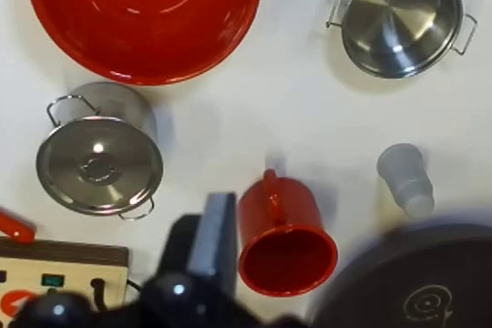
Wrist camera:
Q1. From which side should air be blown at the lid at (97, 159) to move it away from the photo's middle, left or right?
A1. Right

Q2. If the robot shifts sideways to the camera's left, does it go away from or toward the lid?
A2. Toward

